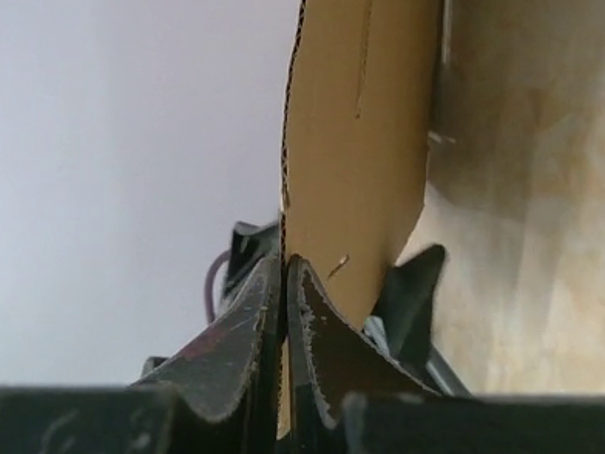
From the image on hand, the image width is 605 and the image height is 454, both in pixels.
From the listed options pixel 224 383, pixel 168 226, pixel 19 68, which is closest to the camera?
pixel 224 383

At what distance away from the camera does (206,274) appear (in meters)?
0.776

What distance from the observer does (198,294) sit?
30.94 inches

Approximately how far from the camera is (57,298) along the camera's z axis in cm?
74.8

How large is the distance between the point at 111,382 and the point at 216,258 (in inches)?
8.71

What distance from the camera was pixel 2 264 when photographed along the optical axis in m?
0.717

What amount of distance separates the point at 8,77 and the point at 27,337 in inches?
12.66

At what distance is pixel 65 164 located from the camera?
687 mm

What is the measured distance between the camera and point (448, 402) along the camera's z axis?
0.034 m

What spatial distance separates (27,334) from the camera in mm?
757

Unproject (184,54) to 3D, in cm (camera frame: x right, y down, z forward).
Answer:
(-13.3, -19.3, 66.7)

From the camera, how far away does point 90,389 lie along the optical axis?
1.35 inches

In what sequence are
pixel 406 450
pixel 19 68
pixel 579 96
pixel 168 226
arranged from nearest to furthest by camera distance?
pixel 406 450
pixel 579 96
pixel 19 68
pixel 168 226

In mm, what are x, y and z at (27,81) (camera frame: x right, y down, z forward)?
(-299, -158, 644)

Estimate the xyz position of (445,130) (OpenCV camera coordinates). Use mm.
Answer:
(115, -78, 485)

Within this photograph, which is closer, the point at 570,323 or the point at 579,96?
the point at 579,96

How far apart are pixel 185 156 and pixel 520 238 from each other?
43.2cm

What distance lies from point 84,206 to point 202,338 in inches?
26.05

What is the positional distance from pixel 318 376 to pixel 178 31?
638 mm

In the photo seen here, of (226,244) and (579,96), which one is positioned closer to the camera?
(579,96)

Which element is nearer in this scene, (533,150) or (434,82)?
(533,150)

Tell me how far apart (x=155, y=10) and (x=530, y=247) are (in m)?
0.471

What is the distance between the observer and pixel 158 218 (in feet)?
2.413
